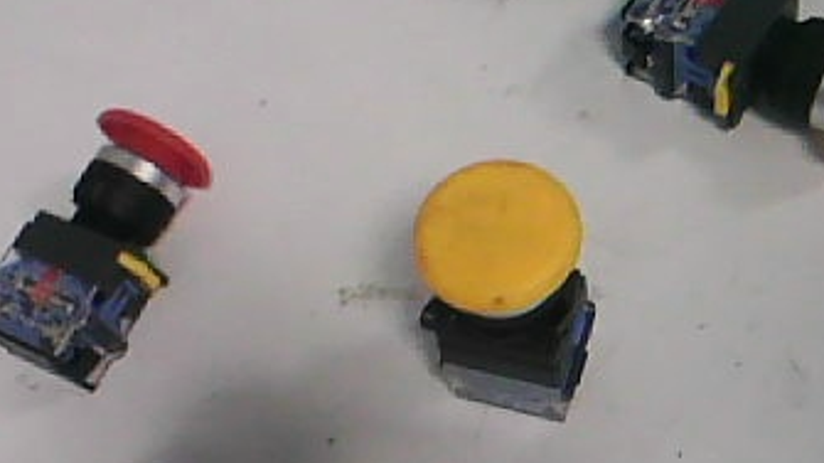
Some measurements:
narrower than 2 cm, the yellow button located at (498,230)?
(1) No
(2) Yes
1
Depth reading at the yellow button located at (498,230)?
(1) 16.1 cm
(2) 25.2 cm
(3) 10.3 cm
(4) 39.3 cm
2
